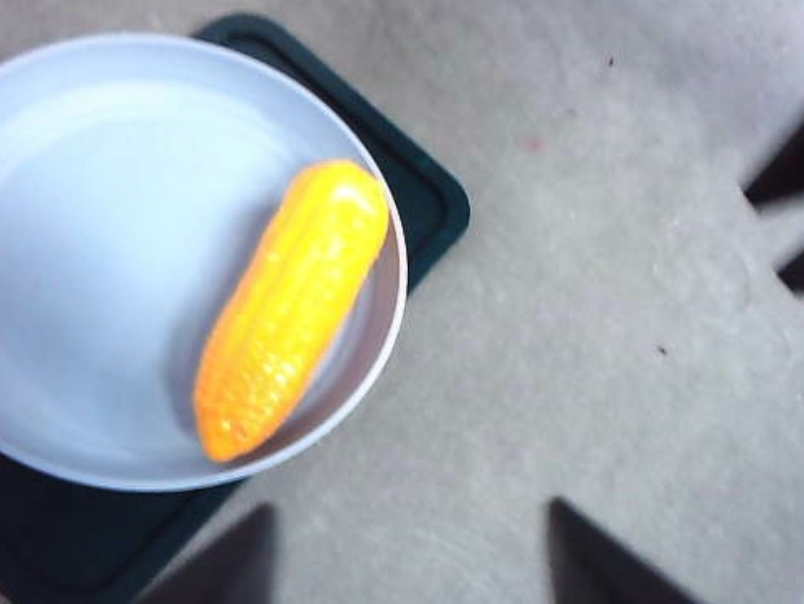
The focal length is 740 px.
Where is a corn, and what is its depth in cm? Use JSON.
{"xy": [290, 310], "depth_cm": 29.0}
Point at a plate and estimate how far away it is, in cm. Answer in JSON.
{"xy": [38, 224], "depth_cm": 31.7}
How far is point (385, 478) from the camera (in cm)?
32.9
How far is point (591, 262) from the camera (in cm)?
40.4
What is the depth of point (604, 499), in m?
0.358
